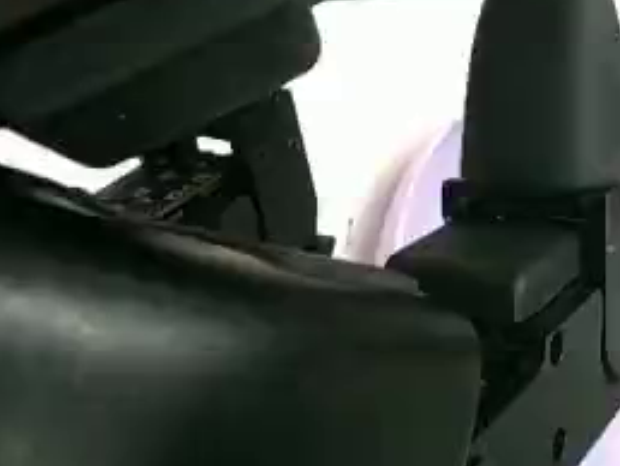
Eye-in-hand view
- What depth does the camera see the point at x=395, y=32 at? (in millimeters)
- 312 mm
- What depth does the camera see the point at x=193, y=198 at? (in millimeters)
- 119 mm
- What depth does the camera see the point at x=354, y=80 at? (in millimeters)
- 295 mm
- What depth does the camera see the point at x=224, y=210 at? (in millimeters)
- 120 mm
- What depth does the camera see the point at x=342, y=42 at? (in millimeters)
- 295 mm
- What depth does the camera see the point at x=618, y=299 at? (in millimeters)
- 114 mm
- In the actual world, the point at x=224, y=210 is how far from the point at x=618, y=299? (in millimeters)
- 50 mm
